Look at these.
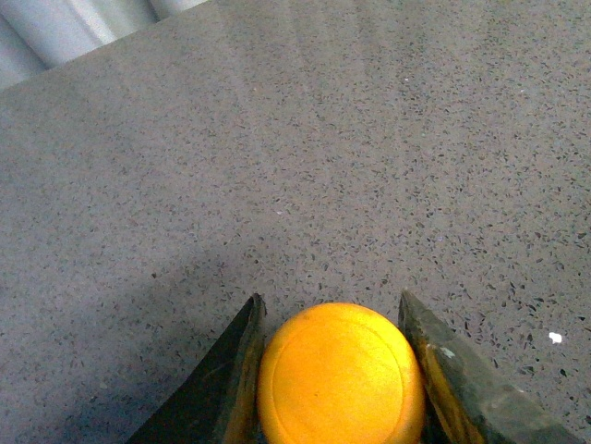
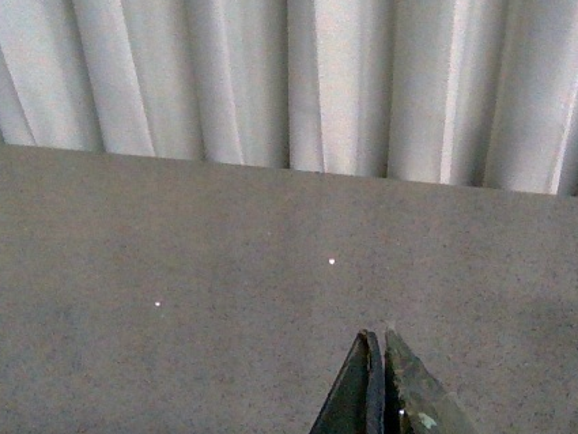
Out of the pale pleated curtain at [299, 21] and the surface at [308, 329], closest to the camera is the surface at [308, 329].
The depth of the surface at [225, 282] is 20.9 in.
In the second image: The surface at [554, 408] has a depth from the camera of 14.8 in.
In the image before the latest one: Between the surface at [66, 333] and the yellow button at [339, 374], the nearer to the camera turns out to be the yellow button at [339, 374].
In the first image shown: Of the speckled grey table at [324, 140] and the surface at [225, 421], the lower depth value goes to the surface at [225, 421].
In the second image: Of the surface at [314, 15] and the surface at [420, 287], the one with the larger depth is the surface at [314, 15].
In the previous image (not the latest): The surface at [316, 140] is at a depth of 9.1 in.
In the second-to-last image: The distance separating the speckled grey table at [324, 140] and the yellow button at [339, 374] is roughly 6.9 in.
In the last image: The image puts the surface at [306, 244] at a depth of 23.0 in.
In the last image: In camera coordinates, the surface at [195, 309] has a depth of 19.5 in.
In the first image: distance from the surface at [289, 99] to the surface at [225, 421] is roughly 9.3 in
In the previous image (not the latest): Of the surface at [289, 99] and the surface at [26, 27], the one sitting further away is the surface at [26, 27].
